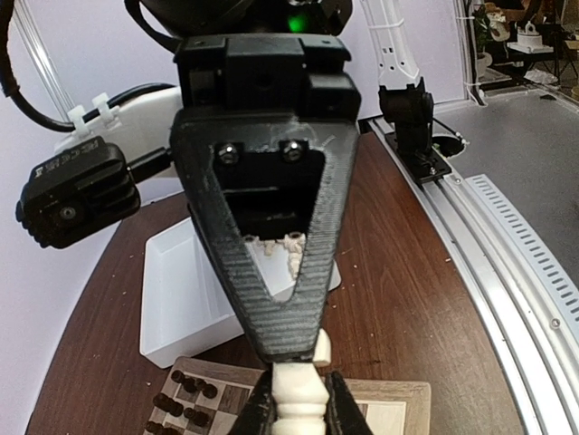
<question>remaining end effector advance to the white tray at column 187, row 317?</question>
<answer>~25.0 cm.</answer>
<question>In the left-right direction, how far is the white tray at column 187, row 317 from the fingers?</question>
<answer>Left 16.2 cm.</answer>
<question>Say whether the checkered wooden board at column 394, row 408 is left of the gripper. (yes/no)</question>
<answer>No.</answer>
<question>Along the line the hand is pointing, how far ahead of the fingertips does the checkered wooden board at column 394, row 408 lie?</question>
<answer>~7.4 cm.</answer>
<question>how far is the checkered wooden board at column 394, row 408 off the gripper line vertically in the hand cam</question>
<answer>Down 14.5 cm.</answer>
